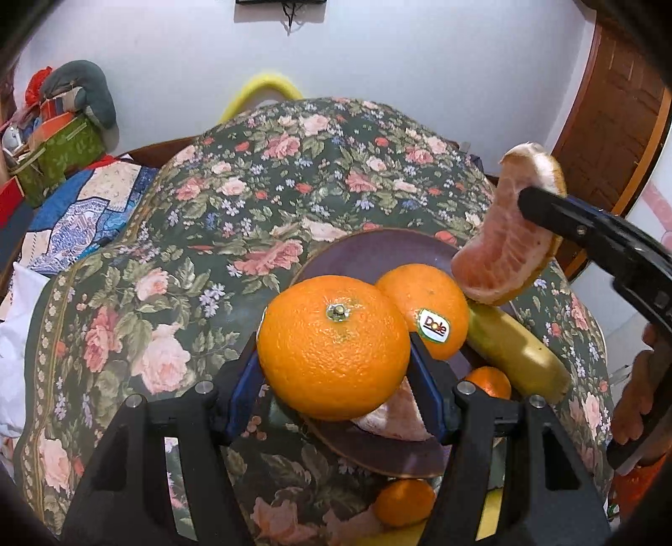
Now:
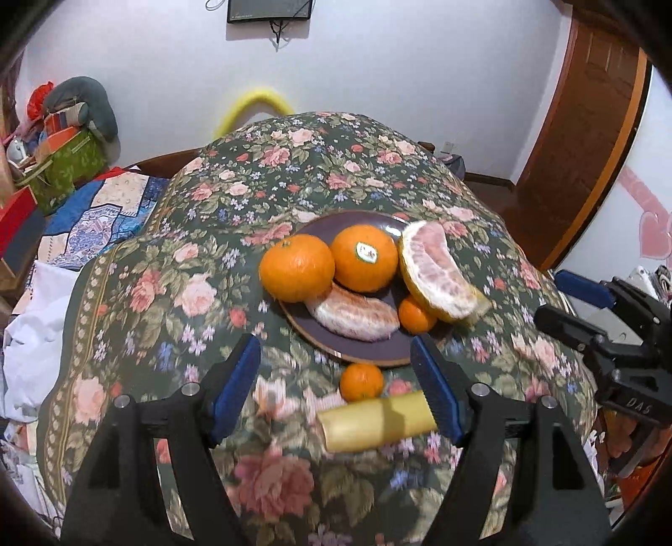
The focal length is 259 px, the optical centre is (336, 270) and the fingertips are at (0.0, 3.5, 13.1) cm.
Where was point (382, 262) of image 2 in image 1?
[453, 337]
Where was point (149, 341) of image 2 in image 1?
[104, 421]
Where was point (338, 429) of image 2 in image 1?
out of view
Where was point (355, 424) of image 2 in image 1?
out of view
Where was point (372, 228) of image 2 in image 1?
[428, 271]
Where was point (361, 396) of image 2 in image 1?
[404, 520]
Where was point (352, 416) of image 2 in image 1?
out of view
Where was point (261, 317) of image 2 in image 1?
[257, 410]
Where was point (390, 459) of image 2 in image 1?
out of view
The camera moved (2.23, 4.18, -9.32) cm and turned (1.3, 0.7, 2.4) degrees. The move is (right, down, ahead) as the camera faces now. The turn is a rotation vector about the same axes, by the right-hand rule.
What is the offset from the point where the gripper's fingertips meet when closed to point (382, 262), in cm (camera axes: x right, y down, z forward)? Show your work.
In image 1: (453, 337)
Lens distortion: significant, but it mostly cancels in the depth
With the camera's turn undone = (453, 337) rotated by (-1.3, -0.7, -2.4) degrees = (453, 338)
Parallax in y = 338 - 262 = 76 px
Pixels from centre = 338 - 270 = 68 px
Depth = (focal length * move down - pixels from centre * move ahead) / parallax = (259 * 4.18 - 68 * (-9.32)) / 76 = (1082.62 - (-633.76)) / 76 = 1716.38 / 76 = 22.6 cm
Right of the camera = (x - centre x) * depth / focal length = (382 - 336) * 22.6 / 259 = 4.0 cm
Down from the camera = (y - centre y) * depth / focal length = (262 - 270) * 22.6 / 259 = -0.7 cm
Offset = (right, down, depth) - fingertips = (4.0, -0.7, 22.6) - (0.0, 3.5, 13.1) = (4.0, -4.2, 9.5) cm
Would closing now pinch that exact spot? no
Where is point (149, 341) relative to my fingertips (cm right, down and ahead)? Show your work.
In image 1: (104, 421)
Lens distortion: too large to triangulate
Depth by eye ~ 18.1 cm
Right of the camera ~ -16.8 cm
Down from the camera ~ 6.4 cm
Offset = (right, down, depth) - fingertips = (-16.8, 6.4, 18.1) - (0.0, 3.5, 13.1) = (-16.8, 2.9, 5.0) cm
Would closing now pinch that exact spot? no
